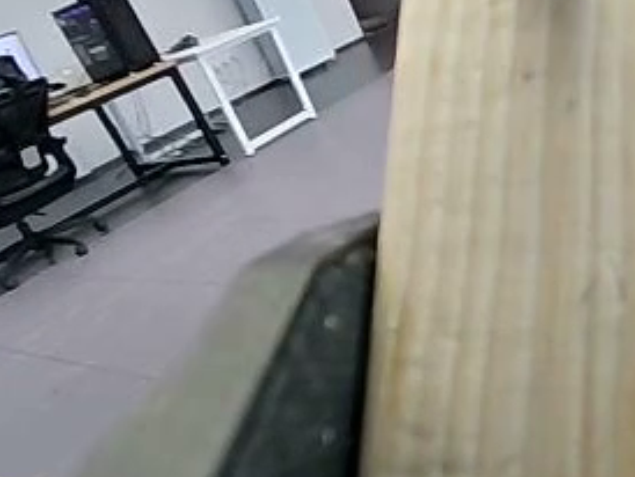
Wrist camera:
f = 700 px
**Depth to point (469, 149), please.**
~8 centimeters

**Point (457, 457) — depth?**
~7 centimeters

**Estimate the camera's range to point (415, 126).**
~8 centimeters

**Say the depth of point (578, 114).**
~8 centimeters

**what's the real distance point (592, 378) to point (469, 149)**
~3 centimeters

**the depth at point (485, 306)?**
~7 centimeters

